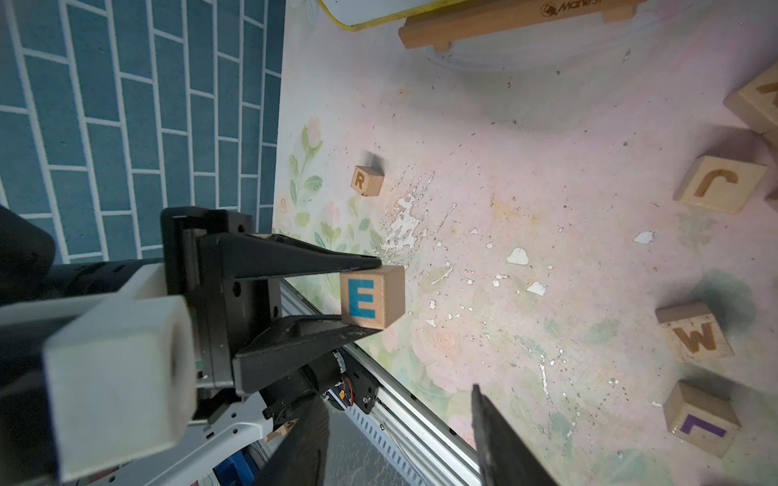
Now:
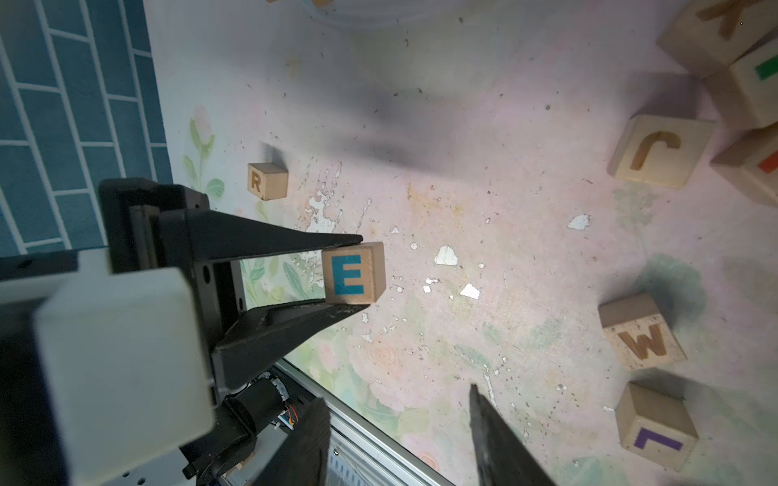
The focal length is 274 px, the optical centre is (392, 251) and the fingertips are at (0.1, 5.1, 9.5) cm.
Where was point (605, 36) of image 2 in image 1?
[680, 94]
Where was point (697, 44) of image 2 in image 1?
[756, 109]
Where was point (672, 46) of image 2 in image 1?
[736, 107]
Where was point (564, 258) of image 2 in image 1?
[627, 267]
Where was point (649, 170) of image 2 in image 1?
[710, 197]
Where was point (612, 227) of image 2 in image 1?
[674, 243]
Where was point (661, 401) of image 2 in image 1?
[709, 398]
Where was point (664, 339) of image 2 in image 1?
[714, 336]
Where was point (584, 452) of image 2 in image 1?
[629, 444]
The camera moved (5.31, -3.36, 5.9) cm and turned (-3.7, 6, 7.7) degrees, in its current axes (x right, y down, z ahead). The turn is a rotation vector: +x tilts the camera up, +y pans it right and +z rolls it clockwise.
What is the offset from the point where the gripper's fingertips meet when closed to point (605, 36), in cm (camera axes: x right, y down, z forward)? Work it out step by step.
Same point in image 1: (680, 94)
Lens distortion: small
With the camera's turn undone = (680, 94) rotated by (3.7, -6, -7.7) degrees = (613, 52)
Disparity in y = 52 − 36 = 16 px
Pixels from centre = 52 − 251 = -199 px
Depth = (focal length × move down − pixels from centre × move ahead) ÷ disparity = (274 × (-3.36) − (-199) × 5.9) ÷ 16 = (-920.64 − (-1174.1)) ÷ 16 = 253.46 ÷ 16 = 15.8 cm
Right of the camera ≈ 12.3 cm
Down from the camera ≈ -11.6 cm
Offset = (right, down, depth) − fingertips = (12.3, -11.6, 15.8) − (0.1, 5.1, 9.5) = (12.2, -16.7, 6.3) cm
Between the fingers? no
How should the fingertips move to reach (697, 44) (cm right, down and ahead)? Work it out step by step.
Same point in image 1: (756, 109)
Lens distortion: small
With the camera's turn undone = (756, 109) rotated by (3.7, -6, -7.7) degrees = (677, 62)
Disparity in x = 677 − 697 = -20 px
Pixels from centre = 677 − 392 = 285 px
Depth = (focal length × move right − pixels from centre × move ahead) ÷ disparity = (274 × 5.31 − 285 × 5.9) ÷ (-20) = (1454.94 − 1681.5) ÷ (-20) = -226.56 ÷ (-20) = 11.3 cm
Right of the camera ≈ 12.6 cm
Down from the camera ≈ -8.1 cm
Offset = (right, down, depth) − fingertips = (12.6, -8.1, 11.3) − (0.1, 5.1, 9.5) = (12.5, -13.2, 1.8) cm
Between the fingers? no
